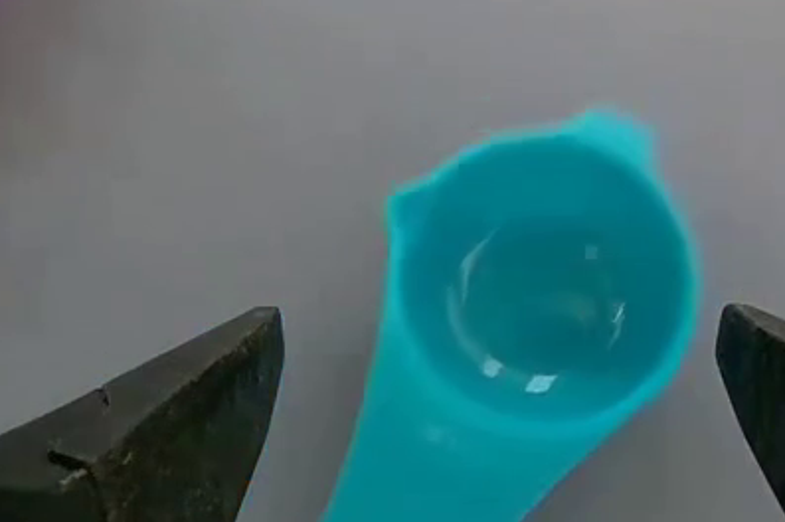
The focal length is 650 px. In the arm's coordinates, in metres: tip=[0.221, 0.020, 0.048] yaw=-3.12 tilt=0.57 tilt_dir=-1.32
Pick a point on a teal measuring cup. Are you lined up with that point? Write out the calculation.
Teal measuring cup: at (548, 283)
Spot straight below the gripper: (531, 355)
Error right in the image: about 0.004 m
Error up in the image: about 0.018 m
Image right, in the arm's axes = (cos(yaw), sin(yaw)) = (cos(-3.12), sin(-3.12)) = (-1.000, -0.022)
Image up, in the arm's axes = (-sin(yaw), cos(yaw)) = (0.022, -1.000)
Move = error right * image right + error up * image up = 0.004 * (-1.000, -0.022) + 0.018 * (0.022, -1.000) = (-0.004, -0.018) m
New position = tip + move = (0.221, 0.020) + (-0.004, -0.018) = (0.217, 0.002) m
Length of the move = sqrt((-0.004)^2 + (-0.018)^2) = 0.018 m
Lined up (within 0.02 m)? 0.018 < 0.02, so yes
